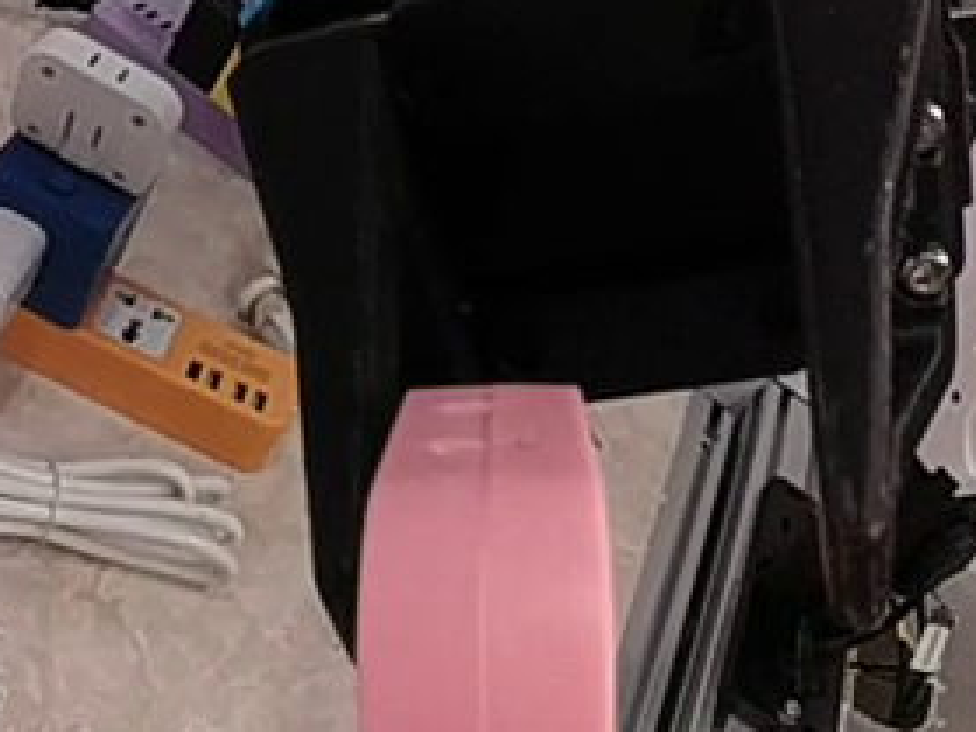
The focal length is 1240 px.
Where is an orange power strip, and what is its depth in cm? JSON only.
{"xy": [166, 366], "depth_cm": 51.7}
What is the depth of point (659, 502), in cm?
67.5
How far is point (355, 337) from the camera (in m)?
0.13
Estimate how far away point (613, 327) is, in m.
0.17
